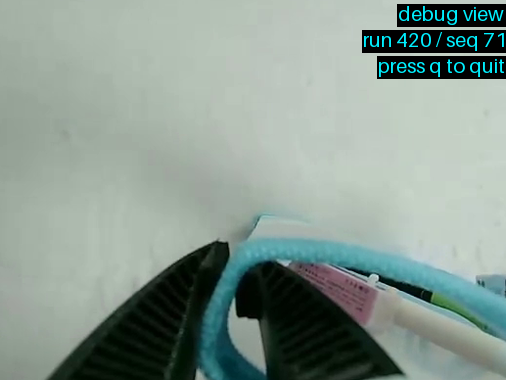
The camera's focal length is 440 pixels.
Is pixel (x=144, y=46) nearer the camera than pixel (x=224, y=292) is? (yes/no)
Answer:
No.
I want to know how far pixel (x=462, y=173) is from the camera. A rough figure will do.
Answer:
28cm.
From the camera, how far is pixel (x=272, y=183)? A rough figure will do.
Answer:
27cm.
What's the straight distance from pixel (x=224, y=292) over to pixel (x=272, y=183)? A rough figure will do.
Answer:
16cm.
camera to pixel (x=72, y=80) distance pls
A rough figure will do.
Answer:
26cm.
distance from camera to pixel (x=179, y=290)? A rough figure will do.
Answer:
11cm.
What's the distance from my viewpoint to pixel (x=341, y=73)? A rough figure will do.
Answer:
27cm.
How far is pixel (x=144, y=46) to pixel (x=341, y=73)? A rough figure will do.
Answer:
12cm.
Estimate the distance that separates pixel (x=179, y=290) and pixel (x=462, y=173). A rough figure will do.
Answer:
23cm.
